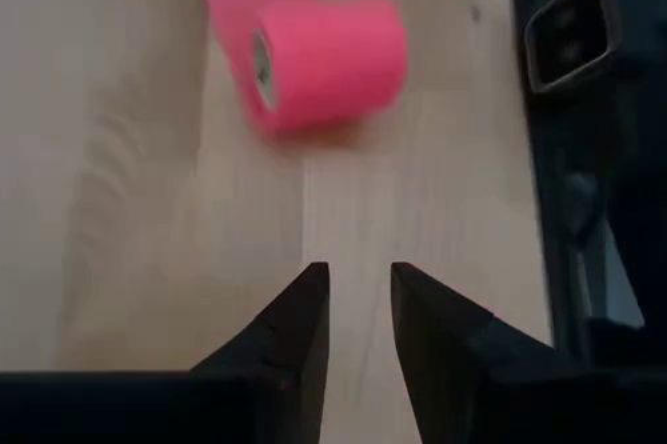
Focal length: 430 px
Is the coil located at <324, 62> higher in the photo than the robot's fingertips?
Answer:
Yes.
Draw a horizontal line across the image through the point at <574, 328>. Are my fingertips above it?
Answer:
Yes.
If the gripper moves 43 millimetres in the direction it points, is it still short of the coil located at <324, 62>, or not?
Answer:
Yes.
